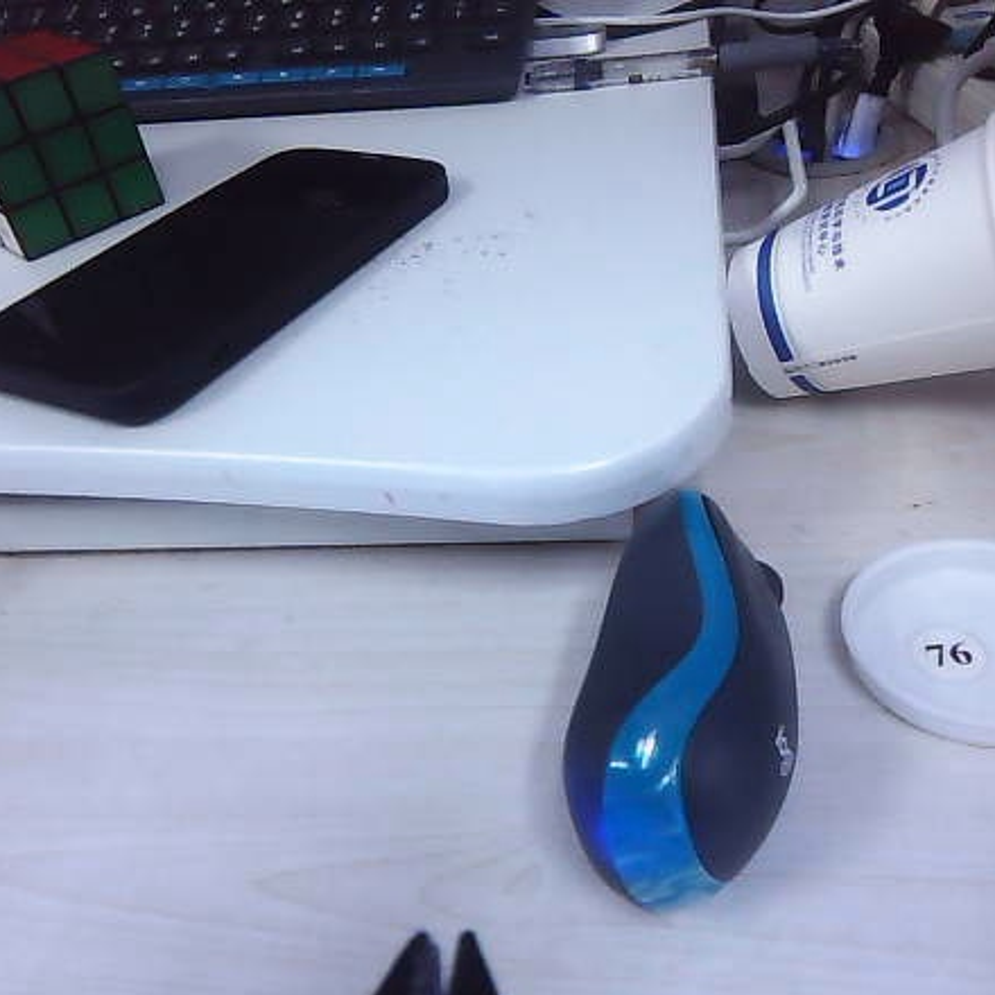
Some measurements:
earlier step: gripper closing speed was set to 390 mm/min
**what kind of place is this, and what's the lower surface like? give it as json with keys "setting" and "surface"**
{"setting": "cluttered desk", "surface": "pale wood-grain desktop"}

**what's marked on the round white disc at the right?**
the number 76

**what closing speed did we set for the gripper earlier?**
390 mm/min

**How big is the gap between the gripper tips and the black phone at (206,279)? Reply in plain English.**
0.278m in a straight line.

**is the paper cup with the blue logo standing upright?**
no, the cup is tipped over on its side.

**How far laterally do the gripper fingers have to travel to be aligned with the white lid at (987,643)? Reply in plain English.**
0.120m right to line up with the white lid at (987,643).

